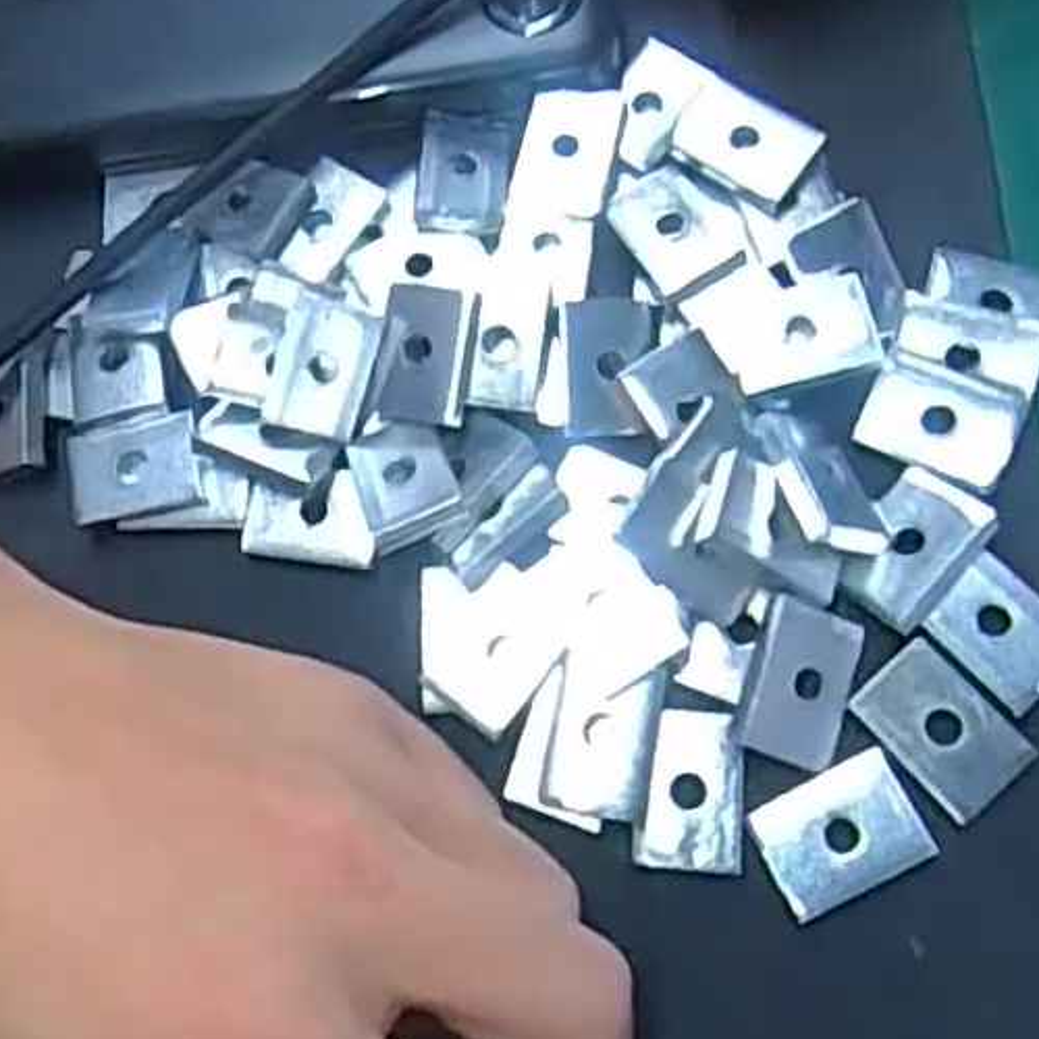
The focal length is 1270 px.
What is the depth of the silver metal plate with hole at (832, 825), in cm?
22.7
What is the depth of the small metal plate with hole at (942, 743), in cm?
22.9
